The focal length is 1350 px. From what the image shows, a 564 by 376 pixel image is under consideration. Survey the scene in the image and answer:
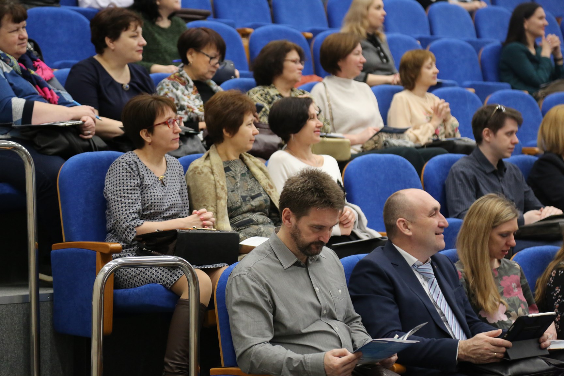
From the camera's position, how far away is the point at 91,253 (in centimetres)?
449

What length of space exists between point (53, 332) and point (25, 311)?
24 centimetres

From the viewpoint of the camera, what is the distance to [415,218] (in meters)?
4.56

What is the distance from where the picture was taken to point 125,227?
473 cm

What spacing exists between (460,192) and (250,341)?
3.34 m

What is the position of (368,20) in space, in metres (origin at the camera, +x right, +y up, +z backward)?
(0.61, 1.19, -9.62)

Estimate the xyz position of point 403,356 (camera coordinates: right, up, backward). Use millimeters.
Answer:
(370, -514, -4105)

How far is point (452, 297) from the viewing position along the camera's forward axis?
14.8ft

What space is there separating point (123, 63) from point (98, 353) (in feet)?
9.96

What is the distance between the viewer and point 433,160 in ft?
22.9

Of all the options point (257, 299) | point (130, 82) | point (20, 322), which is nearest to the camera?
point (257, 299)

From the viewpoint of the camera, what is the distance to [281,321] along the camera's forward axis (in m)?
3.73

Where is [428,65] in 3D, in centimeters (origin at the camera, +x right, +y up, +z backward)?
(92, 77, -845)

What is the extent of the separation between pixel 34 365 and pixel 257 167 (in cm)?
166

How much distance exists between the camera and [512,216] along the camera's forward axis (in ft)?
16.5

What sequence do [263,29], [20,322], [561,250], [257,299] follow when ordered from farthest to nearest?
[263,29] → [561,250] → [20,322] → [257,299]

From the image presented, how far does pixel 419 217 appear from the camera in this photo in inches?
179

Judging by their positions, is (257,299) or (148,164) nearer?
(257,299)

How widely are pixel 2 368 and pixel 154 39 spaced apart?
4130mm

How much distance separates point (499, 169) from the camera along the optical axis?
7.07m

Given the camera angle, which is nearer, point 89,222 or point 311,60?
point 89,222

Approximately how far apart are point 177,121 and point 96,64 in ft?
3.66

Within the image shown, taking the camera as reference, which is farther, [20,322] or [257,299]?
[20,322]
